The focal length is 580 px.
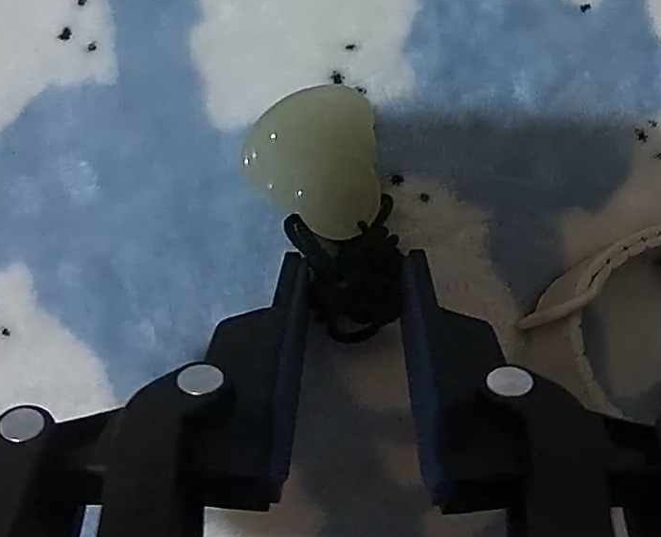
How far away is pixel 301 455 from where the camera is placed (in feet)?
0.46

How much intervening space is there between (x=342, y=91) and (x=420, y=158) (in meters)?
0.03

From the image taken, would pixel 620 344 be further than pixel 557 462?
Yes

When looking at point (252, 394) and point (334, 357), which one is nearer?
point (252, 394)

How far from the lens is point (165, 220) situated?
13.1 cm

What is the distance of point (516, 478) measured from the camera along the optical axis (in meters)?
0.07

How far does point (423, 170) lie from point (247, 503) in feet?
0.30

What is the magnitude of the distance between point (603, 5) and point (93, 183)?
0.481 feet

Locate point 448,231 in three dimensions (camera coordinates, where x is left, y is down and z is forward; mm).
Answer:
(-29, -9, 141)

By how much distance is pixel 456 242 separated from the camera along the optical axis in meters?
0.14

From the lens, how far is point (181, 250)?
0.13 metres

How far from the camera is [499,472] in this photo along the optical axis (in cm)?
7.0

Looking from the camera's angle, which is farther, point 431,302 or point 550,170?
point 550,170

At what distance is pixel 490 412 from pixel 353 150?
0.232 feet

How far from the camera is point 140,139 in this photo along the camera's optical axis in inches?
5.05

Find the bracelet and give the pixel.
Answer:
(580, 281)

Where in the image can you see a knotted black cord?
(352,281)

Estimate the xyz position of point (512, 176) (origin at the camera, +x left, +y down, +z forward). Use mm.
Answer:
(-46, -22, 142)

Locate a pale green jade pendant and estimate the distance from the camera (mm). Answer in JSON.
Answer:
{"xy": [313, 170], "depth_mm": 126}

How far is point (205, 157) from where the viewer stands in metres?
0.13
